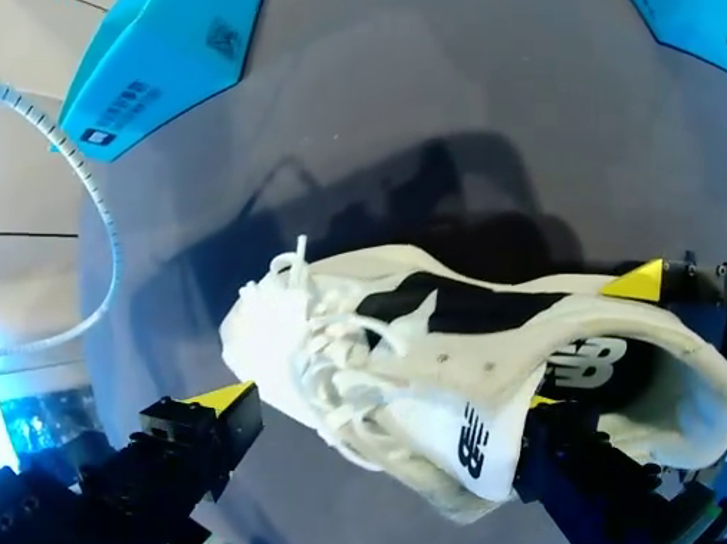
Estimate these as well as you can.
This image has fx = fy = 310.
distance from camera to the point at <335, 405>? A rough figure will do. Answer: 0.12m
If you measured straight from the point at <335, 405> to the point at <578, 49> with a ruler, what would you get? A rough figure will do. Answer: 0.28m
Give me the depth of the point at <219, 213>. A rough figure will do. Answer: 0.26m
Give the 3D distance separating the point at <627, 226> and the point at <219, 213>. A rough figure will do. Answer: 0.33m
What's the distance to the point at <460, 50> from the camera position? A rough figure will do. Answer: 0.17m
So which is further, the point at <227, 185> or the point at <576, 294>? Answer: The point at <227, 185>
